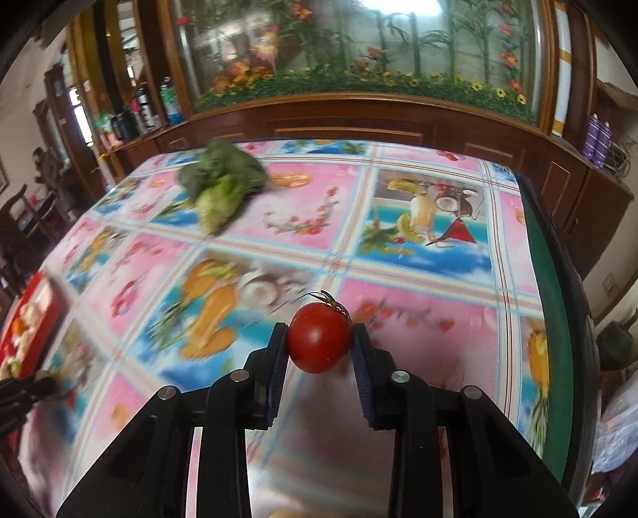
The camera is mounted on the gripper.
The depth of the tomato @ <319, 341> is 10.1 cm.
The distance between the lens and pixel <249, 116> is 98.8 cm.
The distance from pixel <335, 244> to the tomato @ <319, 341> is 11.7 cm.
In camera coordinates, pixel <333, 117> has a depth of 88.8 cm.
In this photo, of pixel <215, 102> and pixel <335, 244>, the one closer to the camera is pixel <335, 244>.
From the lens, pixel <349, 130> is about 91.2 cm away.
